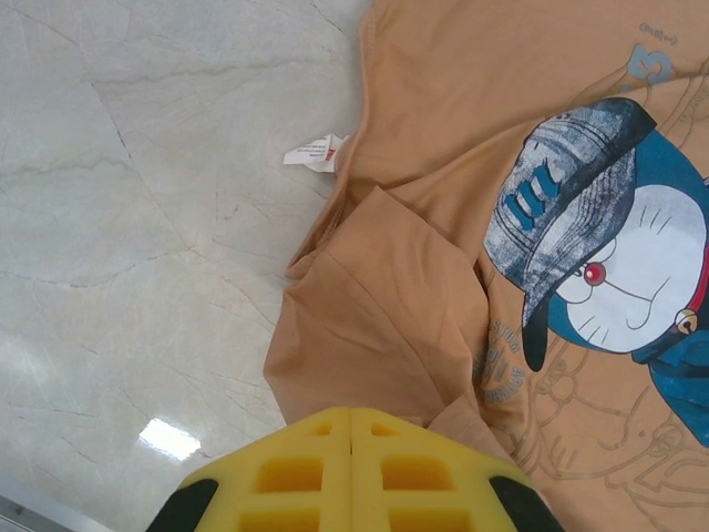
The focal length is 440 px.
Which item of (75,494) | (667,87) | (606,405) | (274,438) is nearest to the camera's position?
(274,438)

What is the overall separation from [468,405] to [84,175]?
242 mm

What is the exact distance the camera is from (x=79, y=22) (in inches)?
9.67

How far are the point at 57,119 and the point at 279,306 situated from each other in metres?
0.163

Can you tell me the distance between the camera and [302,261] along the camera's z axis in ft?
0.793

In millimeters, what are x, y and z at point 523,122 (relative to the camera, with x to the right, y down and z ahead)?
(108, -89, 266)

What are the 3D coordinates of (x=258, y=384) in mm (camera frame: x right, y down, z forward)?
(-49, 64, 239)

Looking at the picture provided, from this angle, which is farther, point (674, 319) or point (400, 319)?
point (674, 319)

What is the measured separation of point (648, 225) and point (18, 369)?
0.365 metres

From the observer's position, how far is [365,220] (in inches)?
9.39

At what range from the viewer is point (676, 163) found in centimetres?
26.3

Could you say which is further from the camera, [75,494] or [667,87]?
[667,87]

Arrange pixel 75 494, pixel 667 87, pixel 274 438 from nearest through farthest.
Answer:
pixel 274 438 → pixel 75 494 → pixel 667 87

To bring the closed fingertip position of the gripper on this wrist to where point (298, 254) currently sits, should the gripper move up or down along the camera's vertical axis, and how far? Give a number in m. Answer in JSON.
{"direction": "up", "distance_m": 0.043}

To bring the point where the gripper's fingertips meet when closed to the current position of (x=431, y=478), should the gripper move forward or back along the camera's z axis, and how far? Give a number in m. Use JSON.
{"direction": "back", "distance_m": 0.021}

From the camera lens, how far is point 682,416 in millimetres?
255

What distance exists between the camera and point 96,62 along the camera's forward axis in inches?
9.63

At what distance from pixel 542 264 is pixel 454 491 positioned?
217mm

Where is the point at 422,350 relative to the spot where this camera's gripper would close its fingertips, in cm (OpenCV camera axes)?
(3.9, 0.9, 14.0)

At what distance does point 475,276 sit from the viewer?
0.825ft

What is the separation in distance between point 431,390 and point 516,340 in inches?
2.34

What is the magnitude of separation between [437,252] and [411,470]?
17.7 centimetres

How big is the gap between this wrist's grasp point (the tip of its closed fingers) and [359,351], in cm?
14.1

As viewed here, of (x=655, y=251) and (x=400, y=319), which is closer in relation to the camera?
(x=400, y=319)

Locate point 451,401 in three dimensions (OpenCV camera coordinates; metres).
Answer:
(0.055, 0.072, 0.233)

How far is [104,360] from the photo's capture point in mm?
233

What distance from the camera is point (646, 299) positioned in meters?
0.257
